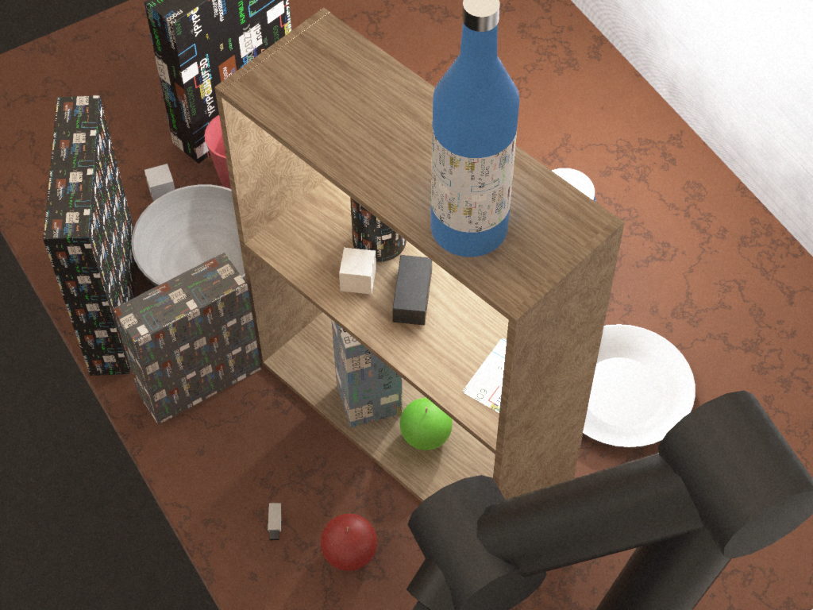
| foreground pick, the bottle at (474, 140) vs the plate at (637, 388) | the bottle |
| the spot at pixel (183, 461) camera distance | 6.4 ft |
| the spot at pixel (766, 603) camera depth | 6.0 ft |
| the box at (206, 55) / the spot at pixel (414, 160) distance | 2.2 ft |
| the box at (206, 55) distance to camera | 6.8 ft |
| the spot at pixel (790, 427) range from camera | 6.5 ft |
| the spot at pixel (416, 322) vs the spot at pixel (57, 574) farther | the spot at pixel (57, 574) |
| farther item, the spot at pixel (414, 160) vs the spot at pixel (157, 269) | the spot at pixel (157, 269) |
